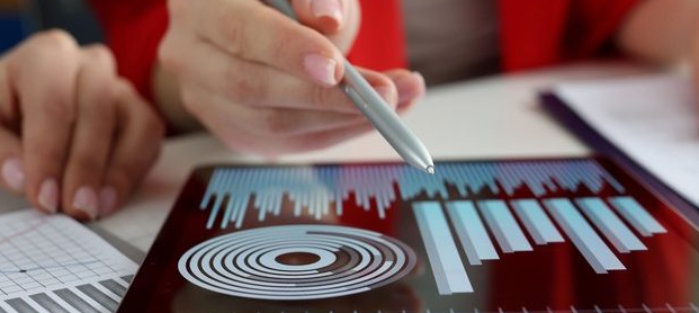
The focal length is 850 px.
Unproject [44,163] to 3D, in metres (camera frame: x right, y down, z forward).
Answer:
(-0.15, 0.00, 0.41)

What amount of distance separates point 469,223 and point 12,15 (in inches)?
78.9

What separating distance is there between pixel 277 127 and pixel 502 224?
0.43 ft

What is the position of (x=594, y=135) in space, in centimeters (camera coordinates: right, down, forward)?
(15, -1, 53)

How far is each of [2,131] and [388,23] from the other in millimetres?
377

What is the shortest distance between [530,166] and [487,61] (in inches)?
14.6

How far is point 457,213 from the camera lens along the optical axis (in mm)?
383

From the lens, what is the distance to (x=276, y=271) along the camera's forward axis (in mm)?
313

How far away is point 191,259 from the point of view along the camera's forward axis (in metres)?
0.33

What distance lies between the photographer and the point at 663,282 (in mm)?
303

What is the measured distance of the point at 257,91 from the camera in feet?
1.34

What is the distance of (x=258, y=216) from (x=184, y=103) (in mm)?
152

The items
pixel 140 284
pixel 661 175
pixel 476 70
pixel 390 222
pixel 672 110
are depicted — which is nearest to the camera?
pixel 140 284

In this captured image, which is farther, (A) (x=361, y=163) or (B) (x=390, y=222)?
(A) (x=361, y=163)

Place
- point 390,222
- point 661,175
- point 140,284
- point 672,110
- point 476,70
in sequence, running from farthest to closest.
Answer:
1. point 476,70
2. point 672,110
3. point 661,175
4. point 390,222
5. point 140,284

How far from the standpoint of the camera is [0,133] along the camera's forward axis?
1.42ft

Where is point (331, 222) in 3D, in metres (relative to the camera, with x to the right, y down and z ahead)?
(-0.01, 0.03, 0.37)

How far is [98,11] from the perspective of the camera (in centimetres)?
75

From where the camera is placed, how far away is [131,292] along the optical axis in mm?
293

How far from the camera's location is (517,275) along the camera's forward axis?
12.2 inches

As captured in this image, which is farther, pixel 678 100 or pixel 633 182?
pixel 678 100

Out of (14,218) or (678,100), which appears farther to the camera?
(678,100)

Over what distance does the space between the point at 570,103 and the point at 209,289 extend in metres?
0.37
